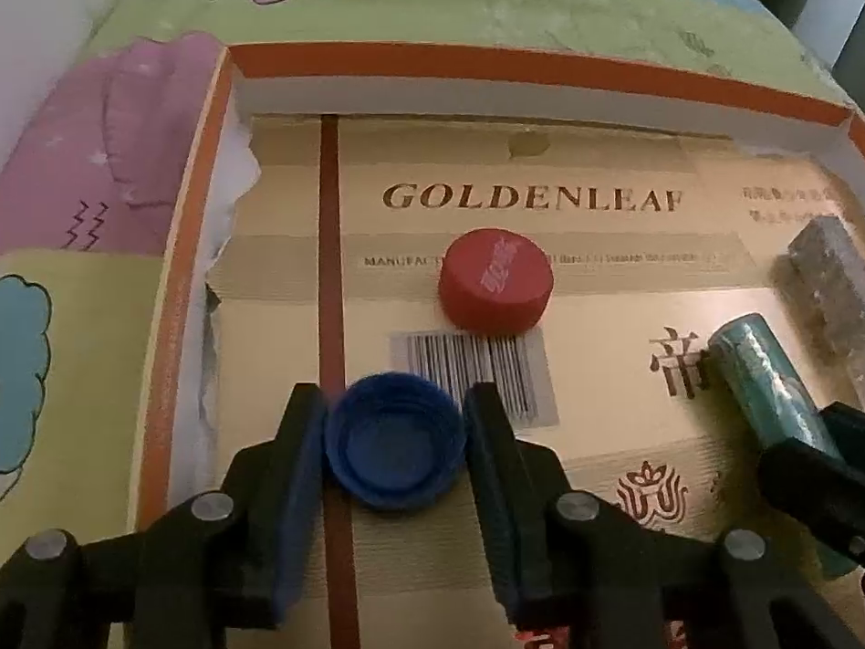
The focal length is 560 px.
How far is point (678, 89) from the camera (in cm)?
20.5
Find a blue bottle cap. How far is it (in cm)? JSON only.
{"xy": [393, 434], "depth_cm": 12.1}
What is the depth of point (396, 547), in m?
0.112
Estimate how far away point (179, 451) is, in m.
0.111
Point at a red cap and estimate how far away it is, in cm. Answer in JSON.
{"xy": [495, 286], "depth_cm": 13.9}
